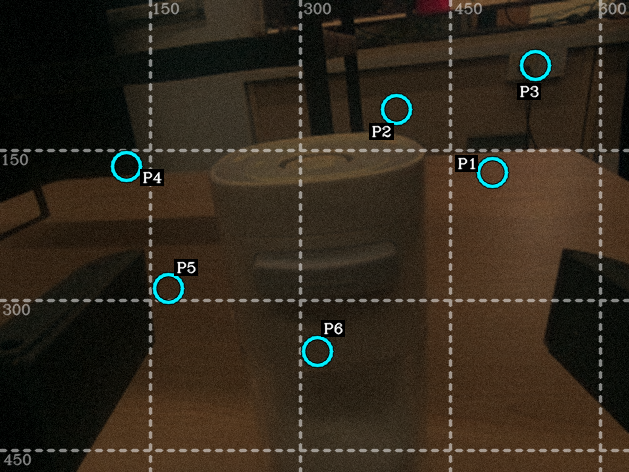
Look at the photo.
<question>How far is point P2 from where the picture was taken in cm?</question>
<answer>160.1cm.</answer>
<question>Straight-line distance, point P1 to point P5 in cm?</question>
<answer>40.9cm.</answer>
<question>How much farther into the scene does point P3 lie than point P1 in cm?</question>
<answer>90.1cm.</answer>
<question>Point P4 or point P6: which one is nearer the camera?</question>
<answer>Point P6.</answer>
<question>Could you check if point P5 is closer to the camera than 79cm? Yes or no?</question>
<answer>Yes.</answer>
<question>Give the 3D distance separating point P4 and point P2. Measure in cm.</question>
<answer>106.2cm.</answer>
